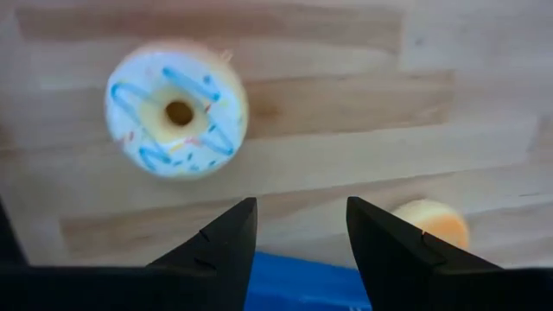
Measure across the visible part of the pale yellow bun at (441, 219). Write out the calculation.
Actual size ≈ 5.7 cm
Opposite edges: (407, 203), (468, 233)
Apparent size = √((468 − 407)² + (233 − 203)²) = 68 px
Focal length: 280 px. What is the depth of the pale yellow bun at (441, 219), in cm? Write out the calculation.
Depth = focal length × actual size ÷ apparent size = 280 × 5.7 ÷ 68 = 23.5 cm
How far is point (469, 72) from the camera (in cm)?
21.0
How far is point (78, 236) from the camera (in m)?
0.201
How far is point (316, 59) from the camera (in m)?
0.187
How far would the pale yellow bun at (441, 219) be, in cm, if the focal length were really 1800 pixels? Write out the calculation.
Depth = focal length × actual size ÷ apparent size = 1800 × 5.7 ÷ 68 = 150.9 cm
